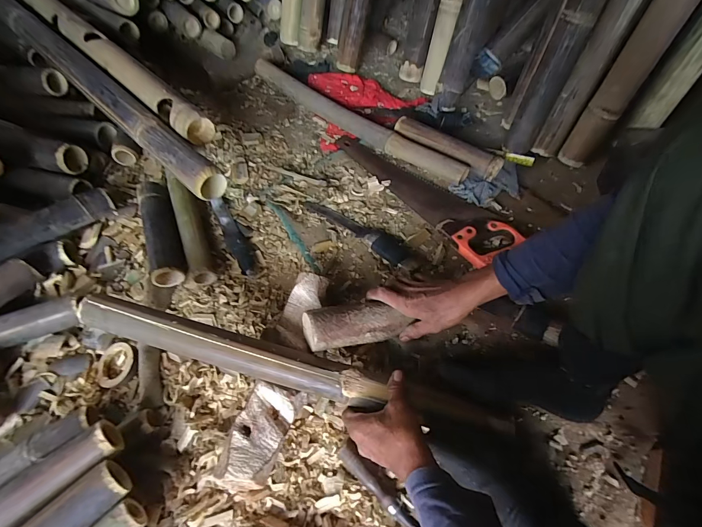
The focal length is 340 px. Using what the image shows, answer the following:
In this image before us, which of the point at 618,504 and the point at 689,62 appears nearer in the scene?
the point at 618,504

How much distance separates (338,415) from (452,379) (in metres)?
0.186

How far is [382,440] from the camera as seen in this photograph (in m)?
0.407

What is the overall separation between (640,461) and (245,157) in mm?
934

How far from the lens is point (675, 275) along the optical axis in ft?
0.804

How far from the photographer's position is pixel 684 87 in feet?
2.137

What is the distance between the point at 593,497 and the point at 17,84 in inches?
55.21

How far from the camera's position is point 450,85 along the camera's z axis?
2.746ft

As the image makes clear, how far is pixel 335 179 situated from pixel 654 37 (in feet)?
2.086

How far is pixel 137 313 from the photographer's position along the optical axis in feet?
1.588

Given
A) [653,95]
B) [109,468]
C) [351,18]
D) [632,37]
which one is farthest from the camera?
[351,18]

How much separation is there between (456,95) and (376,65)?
11.77 inches

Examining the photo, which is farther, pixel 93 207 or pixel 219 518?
pixel 93 207

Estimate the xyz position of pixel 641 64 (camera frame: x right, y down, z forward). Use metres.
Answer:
(0.537, -0.368, 0.619)

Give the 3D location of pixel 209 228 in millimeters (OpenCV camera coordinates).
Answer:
(-306, -75, 726)

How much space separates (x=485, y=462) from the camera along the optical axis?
0.442m

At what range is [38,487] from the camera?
0.423 meters

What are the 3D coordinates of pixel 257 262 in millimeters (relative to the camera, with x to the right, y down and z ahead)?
(-190, -2, 678)

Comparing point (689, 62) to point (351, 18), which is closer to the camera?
point (689, 62)

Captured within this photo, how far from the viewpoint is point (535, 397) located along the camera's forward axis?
484 mm

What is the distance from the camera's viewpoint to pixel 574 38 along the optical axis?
2.075 feet

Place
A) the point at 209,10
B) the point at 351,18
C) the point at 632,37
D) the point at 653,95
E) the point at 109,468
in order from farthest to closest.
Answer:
the point at 209,10 > the point at 351,18 > the point at 653,95 > the point at 632,37 > the point at 109,468

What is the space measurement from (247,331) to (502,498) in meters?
0.452
